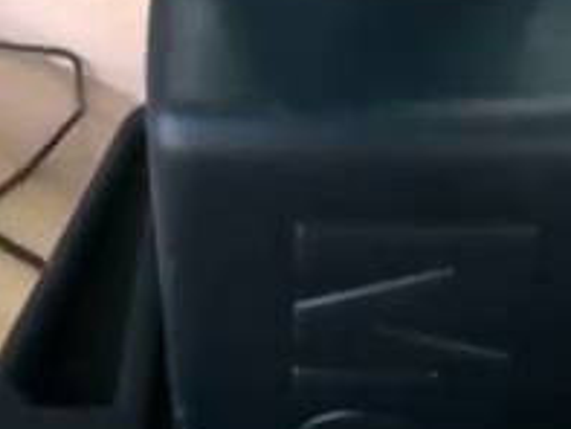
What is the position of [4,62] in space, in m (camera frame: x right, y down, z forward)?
(-0.204, -0.110, 0.683)

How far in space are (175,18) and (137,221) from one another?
1.44 inches

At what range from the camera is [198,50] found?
65mm

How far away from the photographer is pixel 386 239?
0.067 metres

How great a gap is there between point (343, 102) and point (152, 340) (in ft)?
0.116

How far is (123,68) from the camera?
0.650m

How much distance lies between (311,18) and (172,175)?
0.60 inches

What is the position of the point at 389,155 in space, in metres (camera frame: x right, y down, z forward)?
(0.007, -0.004, 0.062)

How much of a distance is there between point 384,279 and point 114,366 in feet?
0.098

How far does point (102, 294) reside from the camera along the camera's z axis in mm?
93

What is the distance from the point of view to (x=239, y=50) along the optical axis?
0.065 meters

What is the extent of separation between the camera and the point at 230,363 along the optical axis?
2.94 inches

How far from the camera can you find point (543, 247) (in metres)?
0.067

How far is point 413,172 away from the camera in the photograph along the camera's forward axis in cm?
6.3

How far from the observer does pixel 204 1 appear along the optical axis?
6.9 cm

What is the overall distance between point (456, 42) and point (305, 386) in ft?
0.096

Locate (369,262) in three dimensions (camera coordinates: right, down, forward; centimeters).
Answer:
(0.6, 0.3, 6.8)
